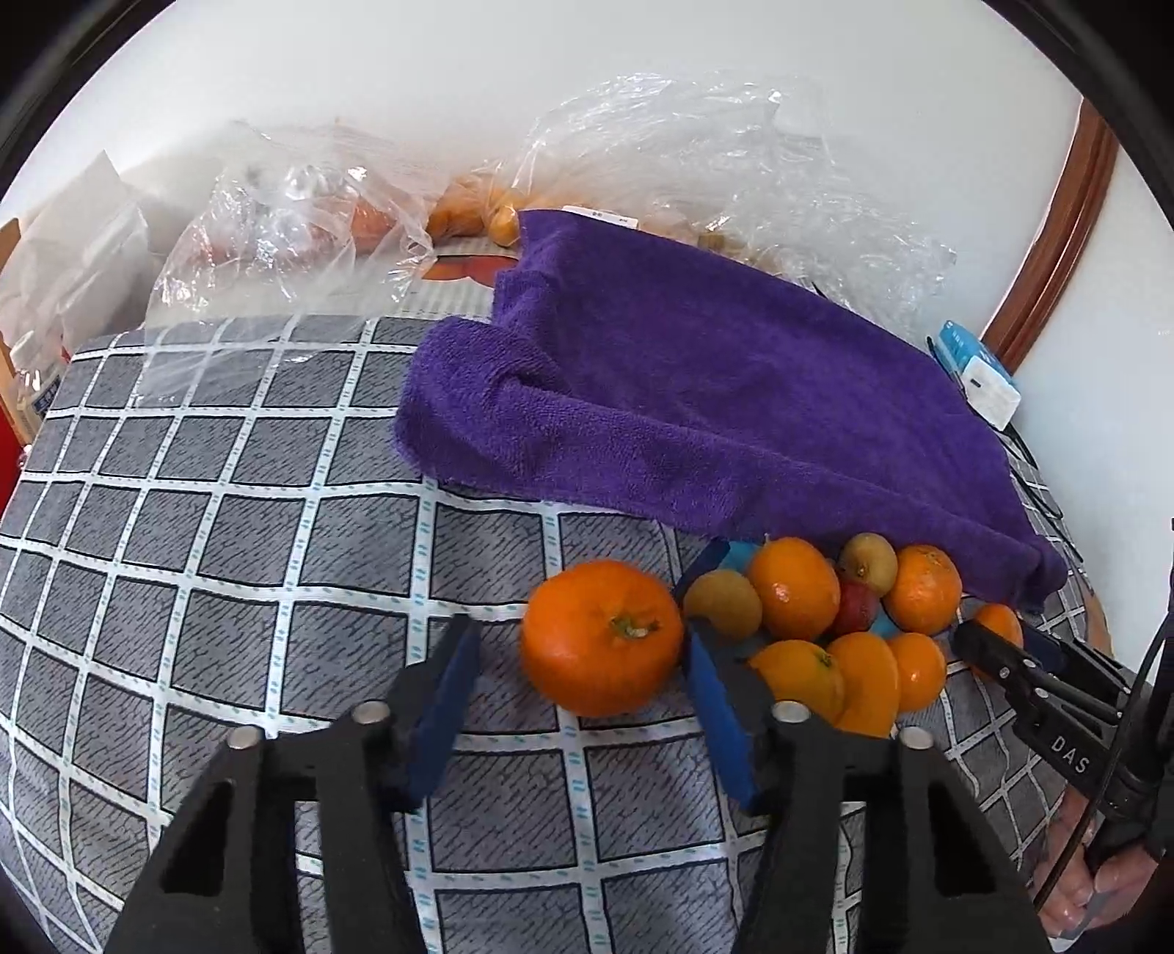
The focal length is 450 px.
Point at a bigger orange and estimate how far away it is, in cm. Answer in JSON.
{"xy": [601, 627], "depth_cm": 10.0}
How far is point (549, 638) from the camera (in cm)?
10.2
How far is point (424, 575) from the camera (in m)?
0.13
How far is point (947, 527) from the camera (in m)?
0.15
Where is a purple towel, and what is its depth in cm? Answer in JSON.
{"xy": [646, 376], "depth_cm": 20.6}
